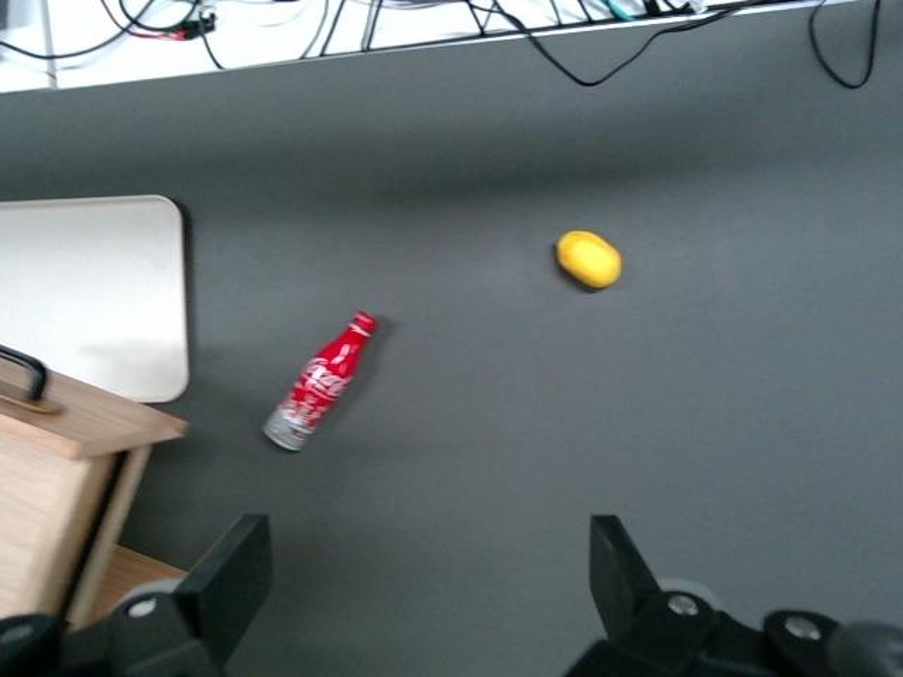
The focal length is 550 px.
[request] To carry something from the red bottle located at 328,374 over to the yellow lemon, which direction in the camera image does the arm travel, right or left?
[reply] right
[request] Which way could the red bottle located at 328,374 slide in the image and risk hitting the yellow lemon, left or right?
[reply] right
